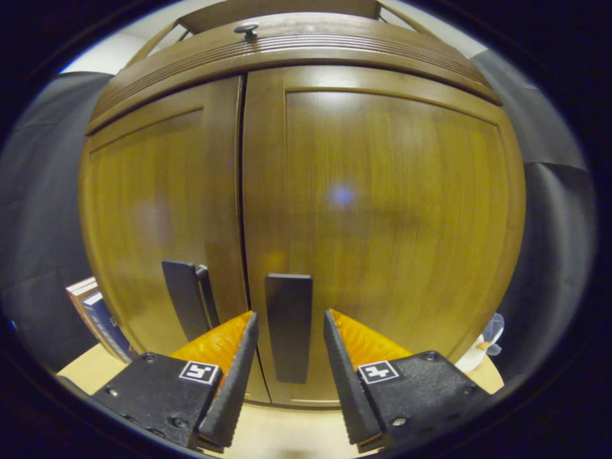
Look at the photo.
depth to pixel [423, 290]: 0.148 meters.
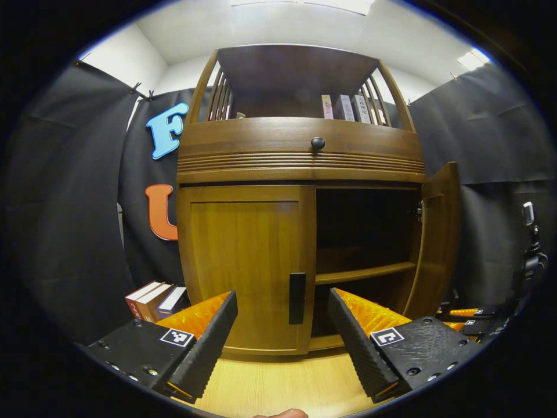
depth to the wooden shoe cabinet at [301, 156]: 0.343 meters.
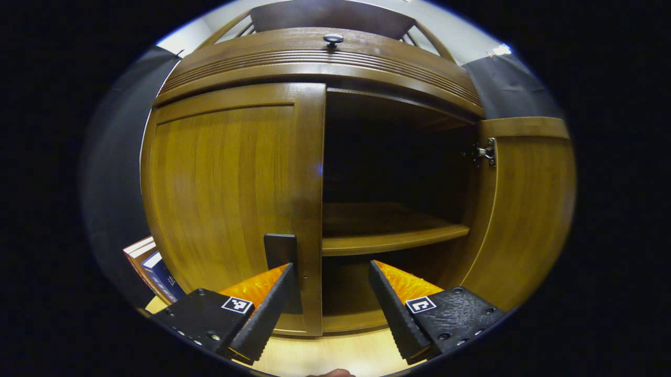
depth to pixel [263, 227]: 0.177 meters.
